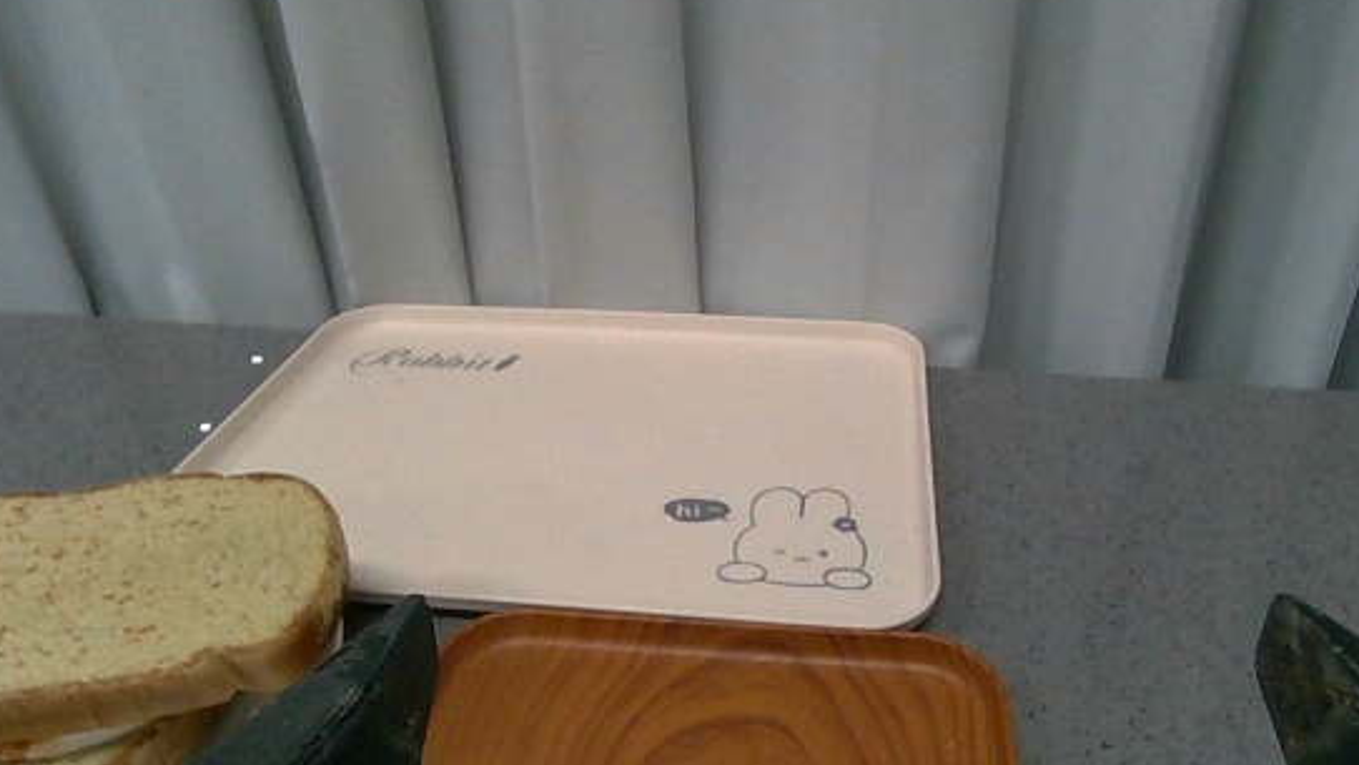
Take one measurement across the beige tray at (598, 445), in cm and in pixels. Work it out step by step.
True size ≈ 38.5 cm
Edge pixels: (200, 441), (934, 480)
Apparent size = √((934 − 200)² + (480 − 441)²) = 735 px
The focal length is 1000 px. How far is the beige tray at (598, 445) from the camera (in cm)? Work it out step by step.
Distance = focal length × true size / apparent size = 1000 × 38.5 / 735 = 52.4 cm
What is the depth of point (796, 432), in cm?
55.1
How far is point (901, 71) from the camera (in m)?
0.53
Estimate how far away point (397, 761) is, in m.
0.09
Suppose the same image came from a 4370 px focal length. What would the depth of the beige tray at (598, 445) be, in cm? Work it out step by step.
Distance = focal length × true size / apparent size = 4370 × 38.5 / 735 = 228.9 cm
